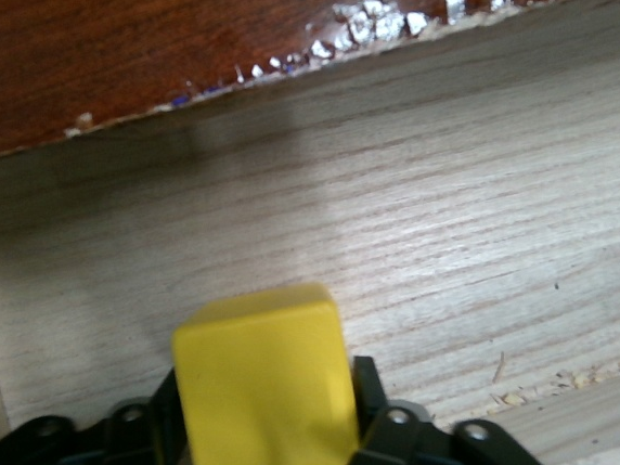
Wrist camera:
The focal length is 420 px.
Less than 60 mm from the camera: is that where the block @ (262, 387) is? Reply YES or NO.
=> NO
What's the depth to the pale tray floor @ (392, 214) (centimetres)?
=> about 17.2 cm
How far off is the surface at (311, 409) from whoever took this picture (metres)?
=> about 0.119 m
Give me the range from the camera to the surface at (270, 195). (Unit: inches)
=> about 6.7 in
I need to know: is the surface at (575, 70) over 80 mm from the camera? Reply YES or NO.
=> YES
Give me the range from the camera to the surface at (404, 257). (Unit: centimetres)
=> about 17.2 cm
